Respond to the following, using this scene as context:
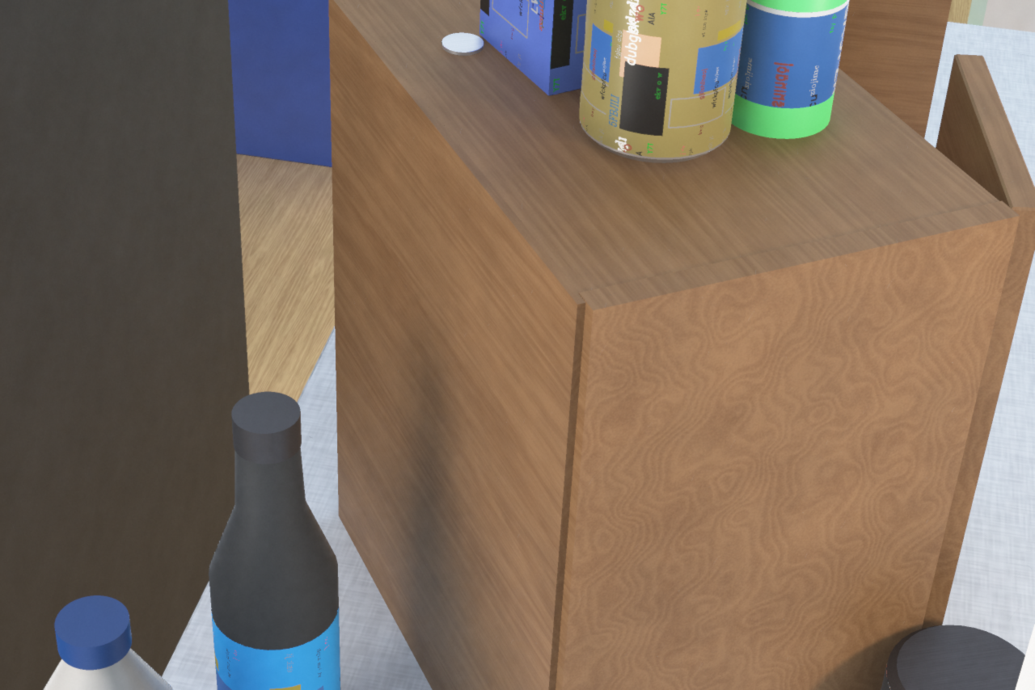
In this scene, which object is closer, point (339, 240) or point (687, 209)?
point (687, 209)

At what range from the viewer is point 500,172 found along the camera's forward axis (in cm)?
76.9

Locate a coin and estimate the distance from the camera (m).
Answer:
(462, 44), 0.859 m

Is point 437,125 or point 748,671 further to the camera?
point 748,671

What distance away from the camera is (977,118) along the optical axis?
828 mm

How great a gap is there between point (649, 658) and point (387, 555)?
0.235m

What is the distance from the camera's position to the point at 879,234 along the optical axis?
0.741 metres

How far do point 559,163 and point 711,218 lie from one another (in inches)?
2.86

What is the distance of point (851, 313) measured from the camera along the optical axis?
2.458 ft

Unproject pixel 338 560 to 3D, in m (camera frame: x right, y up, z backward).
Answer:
(-0.104, -0.125, -1.069)

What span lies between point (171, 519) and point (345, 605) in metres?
0.905

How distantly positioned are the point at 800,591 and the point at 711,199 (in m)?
0.196

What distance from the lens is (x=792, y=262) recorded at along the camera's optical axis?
722 mm

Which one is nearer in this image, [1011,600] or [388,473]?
[388,473]

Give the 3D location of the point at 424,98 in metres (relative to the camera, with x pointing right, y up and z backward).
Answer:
(-0.041, 0.110, -0.819)

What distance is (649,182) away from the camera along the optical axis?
76.8 cm

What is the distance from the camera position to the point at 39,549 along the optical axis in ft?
5.113

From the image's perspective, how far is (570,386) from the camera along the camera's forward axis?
71.7 centimetres
